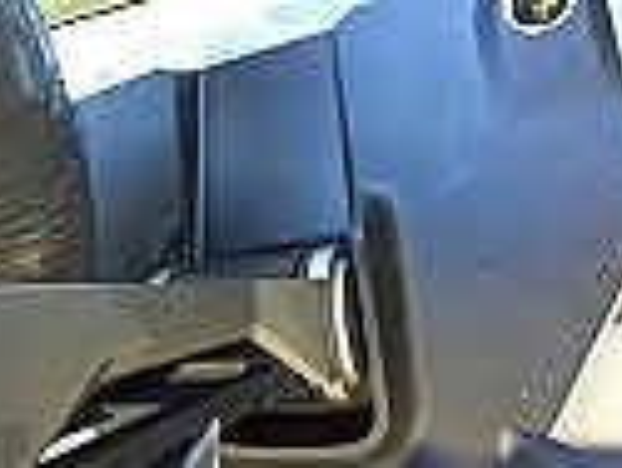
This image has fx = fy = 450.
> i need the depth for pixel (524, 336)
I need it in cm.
~36.2 cm
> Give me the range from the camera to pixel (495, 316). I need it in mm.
~370 mm
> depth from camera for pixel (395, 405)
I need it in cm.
~37.4 cm
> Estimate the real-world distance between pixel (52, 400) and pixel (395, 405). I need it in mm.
~287 mm
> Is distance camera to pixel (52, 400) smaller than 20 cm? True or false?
true
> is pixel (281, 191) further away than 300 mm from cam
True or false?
true
